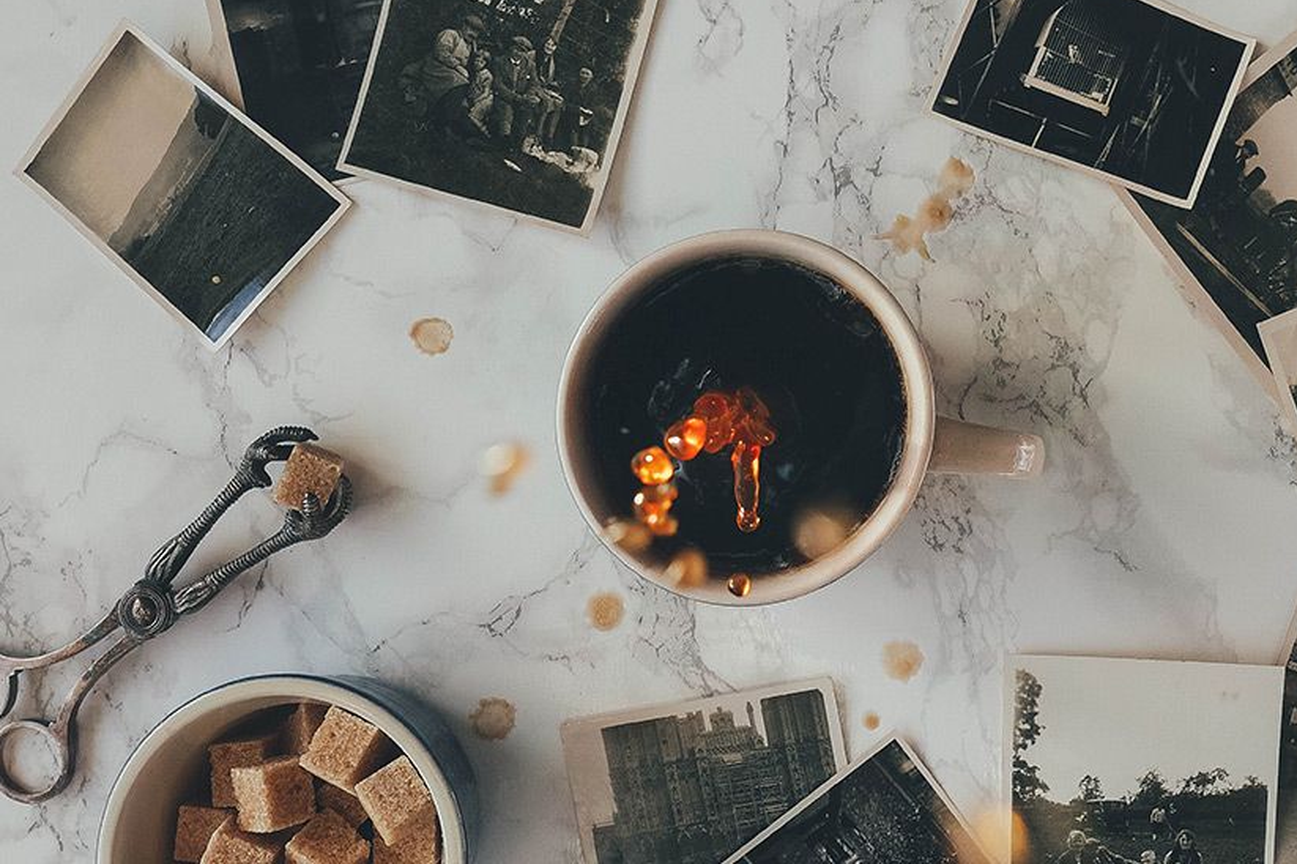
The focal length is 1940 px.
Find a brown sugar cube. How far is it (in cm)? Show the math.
Pixel: (344, 749)
Endpoints: (306, 768), (382, 732)
Span in the image = √((382 − 306)² + (768 − 732)²) = 84 px
True span ≈ 2.1 cm
Distance = focal length × true span ÷ span in the image = 1940 × 2.1 ÷ 84 = 48.5 cm
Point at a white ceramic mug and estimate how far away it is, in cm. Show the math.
Pixel: (916, 429)
Endpoints: (566, 363), (1044, 462)
Span in the image = √((1044 − 566)² + (462 − 363)²) = 488 px
True span ≈ 11.6 cm
Distance = focal length × true span ÷ span in the image = 1940 × 11.6 ÷ 488 = 46.1 cm
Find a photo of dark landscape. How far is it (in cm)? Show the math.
Pixel: (180, 188)
Endpoints: (76, 96), (281, 276)
Span in the image = √((281 − 76)² + (276 − 96)²) = 273 px
True span ≈ 7.3 cm
Distance = focal length × true span ÷ span in the image = 1940 × 7.3 ÷ 273 = 51.9 cm
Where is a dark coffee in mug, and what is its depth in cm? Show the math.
Pixel: (782, 371)
Endpoints: (624, 308), (877, 503)
Span in the image = √((877 − 624)² + (503 − 308)²) = 319 px
True span ≈ 7.9 cm
Distance = focal length × true span ÷ span in the image = 1940 × 7.9 ÷ 319 = 48.0 cm
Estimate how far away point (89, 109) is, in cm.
52.2
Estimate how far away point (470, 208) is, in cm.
52.2
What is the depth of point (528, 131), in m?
0.521
